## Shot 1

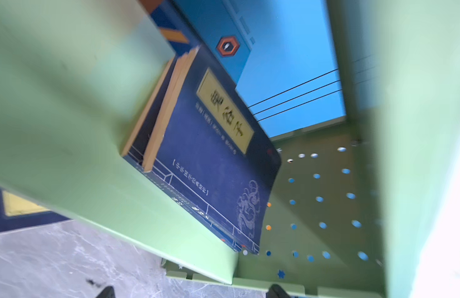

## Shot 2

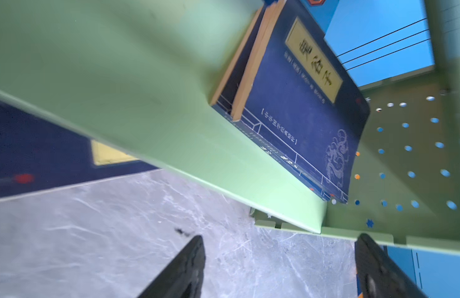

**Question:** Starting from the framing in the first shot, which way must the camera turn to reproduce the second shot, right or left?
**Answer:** left

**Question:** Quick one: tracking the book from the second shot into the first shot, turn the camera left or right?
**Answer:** left

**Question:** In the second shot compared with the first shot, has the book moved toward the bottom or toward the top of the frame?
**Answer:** toward the top

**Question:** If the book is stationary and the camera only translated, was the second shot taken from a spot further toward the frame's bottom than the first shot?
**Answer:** yes

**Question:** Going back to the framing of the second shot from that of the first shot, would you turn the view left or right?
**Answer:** left

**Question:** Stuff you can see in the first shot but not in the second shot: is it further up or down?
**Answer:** up

